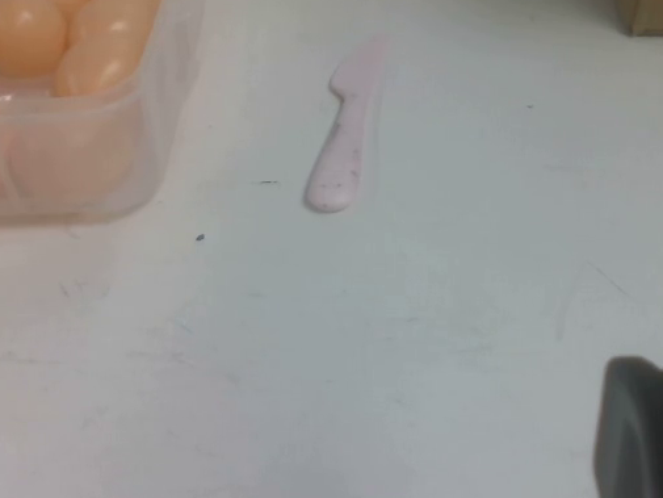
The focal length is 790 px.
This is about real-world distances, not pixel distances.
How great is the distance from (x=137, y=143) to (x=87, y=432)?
12.7 cm

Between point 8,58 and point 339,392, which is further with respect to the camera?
point 8,58

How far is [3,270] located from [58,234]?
0.028 m

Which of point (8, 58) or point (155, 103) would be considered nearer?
point (155, 103)

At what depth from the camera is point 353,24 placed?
49.0 centimetres

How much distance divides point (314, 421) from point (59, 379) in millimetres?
95

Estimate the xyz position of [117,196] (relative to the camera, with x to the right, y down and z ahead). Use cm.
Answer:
(-9.3, -2.3, 34.9)

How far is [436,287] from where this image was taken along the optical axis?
31.2cm

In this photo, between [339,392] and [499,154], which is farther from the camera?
[499,154]

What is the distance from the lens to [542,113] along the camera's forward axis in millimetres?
402

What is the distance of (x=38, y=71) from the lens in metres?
0.427

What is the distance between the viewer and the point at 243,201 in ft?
1.189

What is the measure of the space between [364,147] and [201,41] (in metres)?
0.152

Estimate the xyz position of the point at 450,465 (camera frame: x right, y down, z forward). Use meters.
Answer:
(0.038, 0.069, 0.251)

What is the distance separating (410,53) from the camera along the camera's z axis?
1.503ft

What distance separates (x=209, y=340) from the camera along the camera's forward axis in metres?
0.298

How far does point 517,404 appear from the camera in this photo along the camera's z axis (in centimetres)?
26.8

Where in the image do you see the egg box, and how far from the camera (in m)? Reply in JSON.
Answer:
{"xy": [74, 160], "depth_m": 0.328}
